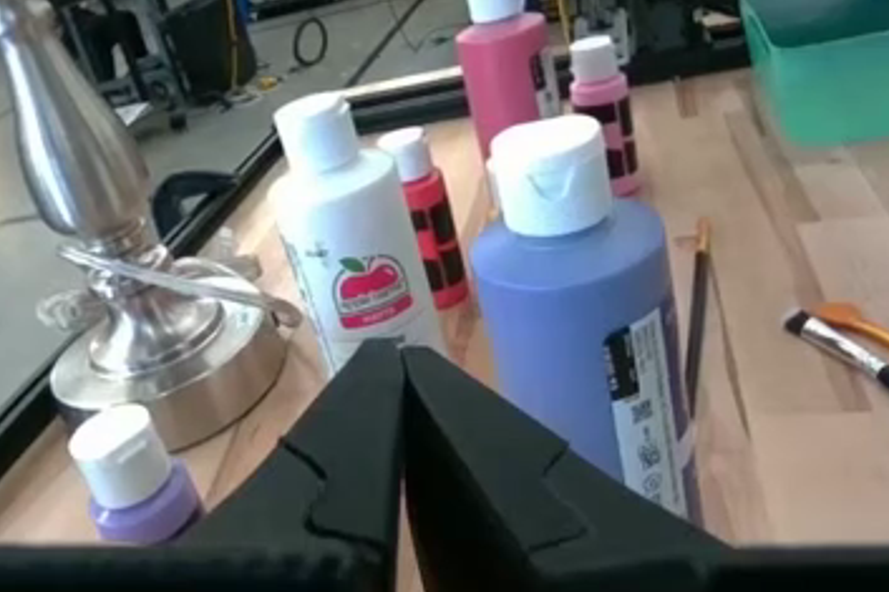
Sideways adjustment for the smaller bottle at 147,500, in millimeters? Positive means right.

-79

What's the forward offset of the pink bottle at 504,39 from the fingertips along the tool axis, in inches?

14.4

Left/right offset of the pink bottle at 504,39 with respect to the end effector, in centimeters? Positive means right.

8.8

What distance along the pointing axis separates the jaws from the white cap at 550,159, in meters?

0.106

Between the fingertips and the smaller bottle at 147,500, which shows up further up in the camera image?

the fingertips

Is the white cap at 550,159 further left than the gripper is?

no

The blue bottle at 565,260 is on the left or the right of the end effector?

right

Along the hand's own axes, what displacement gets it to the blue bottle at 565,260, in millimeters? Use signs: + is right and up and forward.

52, -23, 100

